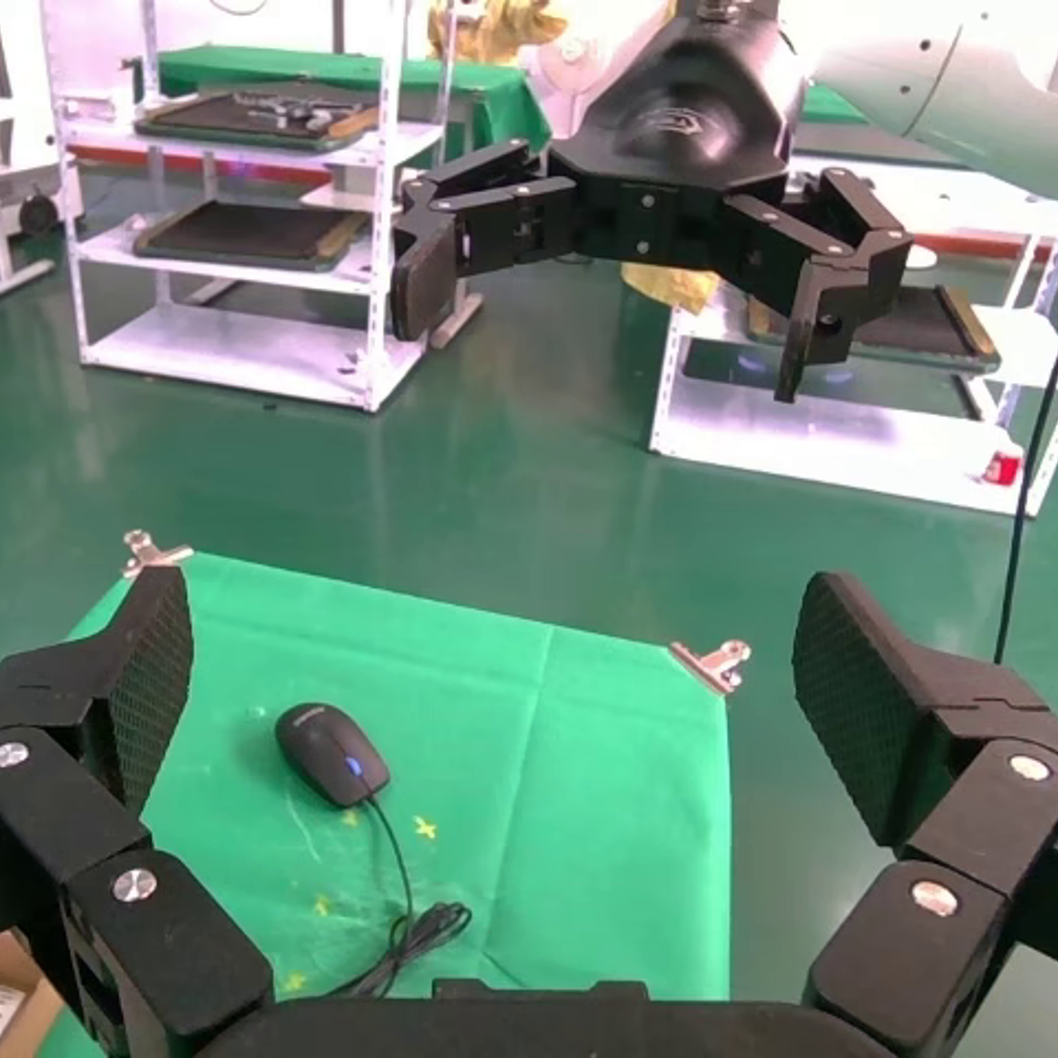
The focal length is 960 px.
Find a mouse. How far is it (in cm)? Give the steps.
Position in the image: (331, 754)
Edges: (296, 707), (364, 799)
Apparent size = sqrt((364 - 296)^2 + (799 - 707)^2) = 114 px
Physical size ≈ 9.0 cm
Distance = focal length * physical size / apparent size = 960 * 9.0 / 114 = 75.8 cm
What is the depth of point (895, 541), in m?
2.447
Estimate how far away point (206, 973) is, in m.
0.076
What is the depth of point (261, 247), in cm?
281.7
